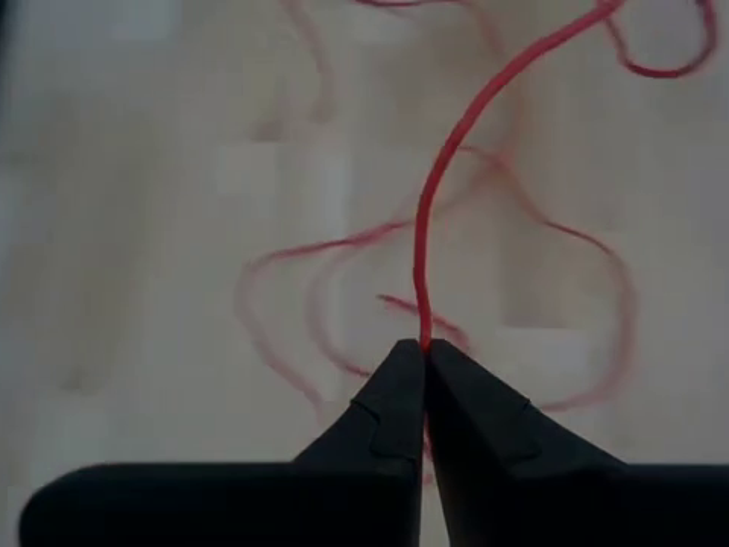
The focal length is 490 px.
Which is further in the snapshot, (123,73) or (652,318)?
(123,73)

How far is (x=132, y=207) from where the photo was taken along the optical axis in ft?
0.98

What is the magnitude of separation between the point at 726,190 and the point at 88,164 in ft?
1.22

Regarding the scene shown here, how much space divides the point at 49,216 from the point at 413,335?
23.1cm

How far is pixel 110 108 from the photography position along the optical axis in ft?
1.04

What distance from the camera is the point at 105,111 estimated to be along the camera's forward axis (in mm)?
317

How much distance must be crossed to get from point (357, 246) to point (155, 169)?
0.14 m

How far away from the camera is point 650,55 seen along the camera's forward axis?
0.934 feet

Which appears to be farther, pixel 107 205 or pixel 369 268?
pixel 107 205

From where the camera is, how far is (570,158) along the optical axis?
275 millimetres

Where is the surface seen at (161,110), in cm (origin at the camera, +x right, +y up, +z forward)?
(-12.7, 10.2, 31.2)

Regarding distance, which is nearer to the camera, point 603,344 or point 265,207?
point 603,344

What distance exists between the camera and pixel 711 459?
0.23 meters

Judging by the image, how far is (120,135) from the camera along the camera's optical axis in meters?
0.31

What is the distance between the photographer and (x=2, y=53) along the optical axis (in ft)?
1.10

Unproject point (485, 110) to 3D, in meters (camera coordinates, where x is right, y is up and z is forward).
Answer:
(0.071, 0.096, 0.288)

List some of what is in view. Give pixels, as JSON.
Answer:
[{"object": "cord", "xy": [421, 322]}]

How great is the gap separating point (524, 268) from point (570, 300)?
29mm
